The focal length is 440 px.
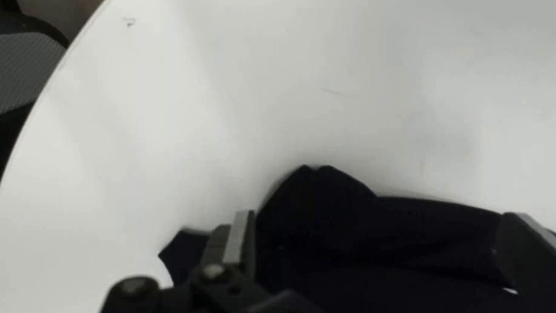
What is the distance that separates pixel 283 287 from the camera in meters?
0.289

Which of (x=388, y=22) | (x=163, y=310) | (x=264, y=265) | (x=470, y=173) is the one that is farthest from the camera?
(x=264, y=265)

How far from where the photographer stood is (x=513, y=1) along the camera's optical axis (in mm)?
225

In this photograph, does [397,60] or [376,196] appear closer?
[397,60]

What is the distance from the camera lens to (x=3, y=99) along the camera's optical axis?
395 mm

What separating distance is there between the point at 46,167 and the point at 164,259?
92 millimetres

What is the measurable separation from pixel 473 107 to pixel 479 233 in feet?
0.271

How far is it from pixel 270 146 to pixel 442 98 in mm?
101

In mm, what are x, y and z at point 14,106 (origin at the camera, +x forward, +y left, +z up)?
(398, 230, 43)

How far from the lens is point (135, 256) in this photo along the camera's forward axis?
29.7 cm

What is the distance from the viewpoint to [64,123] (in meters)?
0.265

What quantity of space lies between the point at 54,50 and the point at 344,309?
438mm

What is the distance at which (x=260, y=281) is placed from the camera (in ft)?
0.952

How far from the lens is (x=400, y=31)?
0.234m

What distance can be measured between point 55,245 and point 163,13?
171mm

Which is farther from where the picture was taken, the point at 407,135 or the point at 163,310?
the point at 407,135

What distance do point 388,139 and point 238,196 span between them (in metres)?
0.097

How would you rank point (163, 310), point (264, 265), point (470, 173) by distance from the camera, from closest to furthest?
1. point (163, 310)
2. point (470, 173)
3. point (264, 265)

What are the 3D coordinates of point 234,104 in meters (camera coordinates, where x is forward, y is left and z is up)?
(0.254, 0.025, 0.029)

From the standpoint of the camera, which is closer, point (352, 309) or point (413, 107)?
point (413, 107)

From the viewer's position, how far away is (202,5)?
9.29 inches

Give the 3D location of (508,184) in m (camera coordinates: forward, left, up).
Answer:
(0.261, -0.138, -0.017)

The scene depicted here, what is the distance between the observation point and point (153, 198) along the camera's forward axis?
28.0 cm
